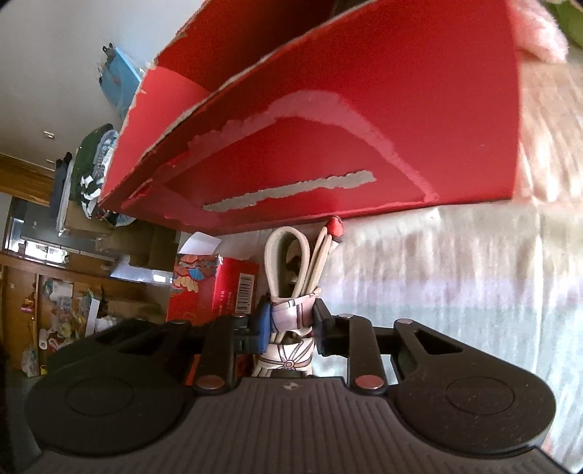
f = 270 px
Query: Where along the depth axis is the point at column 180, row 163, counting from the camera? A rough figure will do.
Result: About 0.11 metres.
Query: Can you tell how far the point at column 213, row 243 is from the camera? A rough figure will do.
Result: About 0.26 metres.
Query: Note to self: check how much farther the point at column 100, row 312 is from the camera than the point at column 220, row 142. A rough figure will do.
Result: About 1.60 metres.
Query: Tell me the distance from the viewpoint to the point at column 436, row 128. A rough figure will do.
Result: About 0.07 metres.
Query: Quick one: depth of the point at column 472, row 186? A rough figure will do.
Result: About 0.11 metres.
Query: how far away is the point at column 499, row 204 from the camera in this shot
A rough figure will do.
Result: About 0.11 metres.
